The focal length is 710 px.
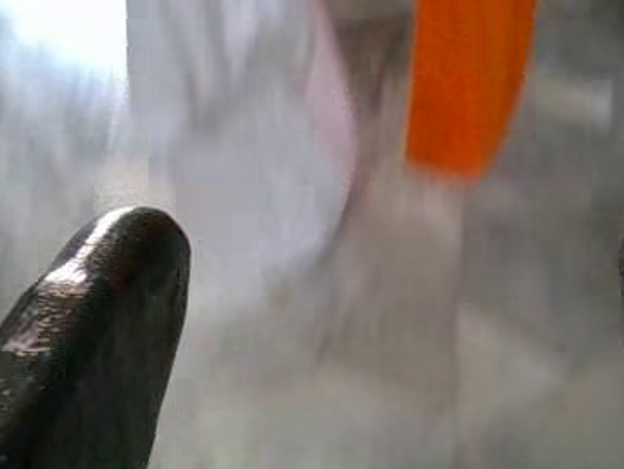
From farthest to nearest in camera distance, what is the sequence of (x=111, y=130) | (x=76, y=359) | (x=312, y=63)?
(x=111, y=130), (x=312, y=63), (x=76, y=359)

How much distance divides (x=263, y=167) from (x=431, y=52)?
243mm

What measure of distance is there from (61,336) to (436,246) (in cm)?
94.7

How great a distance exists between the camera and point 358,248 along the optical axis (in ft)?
3.328

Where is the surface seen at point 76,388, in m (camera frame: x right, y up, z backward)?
(-0.022, -0.014, -0.068)

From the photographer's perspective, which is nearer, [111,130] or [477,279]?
[477,279]

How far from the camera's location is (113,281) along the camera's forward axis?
82 mm

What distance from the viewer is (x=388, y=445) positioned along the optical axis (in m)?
0.841

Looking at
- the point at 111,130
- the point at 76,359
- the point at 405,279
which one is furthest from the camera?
the point at 111,130

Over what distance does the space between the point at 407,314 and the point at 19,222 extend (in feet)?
2.085

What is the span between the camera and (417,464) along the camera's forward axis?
82.6cm

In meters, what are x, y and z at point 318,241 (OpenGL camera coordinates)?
(0.012, -0.009, -0.999)

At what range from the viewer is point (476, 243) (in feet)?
3.250

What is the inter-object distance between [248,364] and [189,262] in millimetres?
836

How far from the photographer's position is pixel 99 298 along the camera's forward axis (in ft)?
0.256

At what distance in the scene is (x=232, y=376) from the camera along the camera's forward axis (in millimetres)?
919

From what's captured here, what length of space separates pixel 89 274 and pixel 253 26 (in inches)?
25.01

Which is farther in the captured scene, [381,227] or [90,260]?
[381,227]

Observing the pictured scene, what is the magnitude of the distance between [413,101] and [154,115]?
0.343m

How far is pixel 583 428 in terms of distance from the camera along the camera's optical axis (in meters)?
0.820

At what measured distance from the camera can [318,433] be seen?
86.0 cm

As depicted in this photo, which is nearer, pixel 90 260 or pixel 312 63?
pixel 90 260

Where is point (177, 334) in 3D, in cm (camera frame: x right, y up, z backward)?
(-1.9, -1.4, -10.5)
